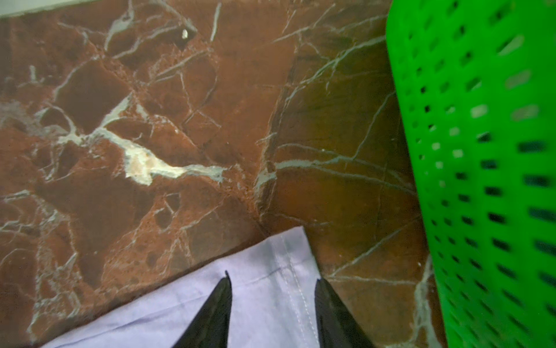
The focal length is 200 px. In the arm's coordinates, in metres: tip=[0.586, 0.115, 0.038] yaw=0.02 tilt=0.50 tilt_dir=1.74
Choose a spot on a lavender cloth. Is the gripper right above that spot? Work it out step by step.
Lavender cloth: at (273, 271)
Spot straight below the gripper: (272, 265)
Offset right in the image ~ 0.000 m
Offset up in the image ~ -0.004 m
Image right, in the arm's axes = (cos(yaw), sin(yaw)) = (cos(0.02), sin(0.02)) = (1.000, 0.020)
Image up, in the arm's axes = (-sin(yaw), cos(yaw)) = (-0.020, 1.000)
Move = offset right * image right + offset up * image up = 0.000 * (1.000, 0.020) + (-0.004) * (-0.020, 1.000) = (0.000, -0.004) m
Goal = tip + move = (0.586, 0.115) + (0.000, -0.004) = (0.586, 0.111) m
Distance to move = sqrt(0.000**2 + (-0.004)**2) = 0.004 m
Lined up (within 0.02 m)? 0.004 < 0.02, so yes
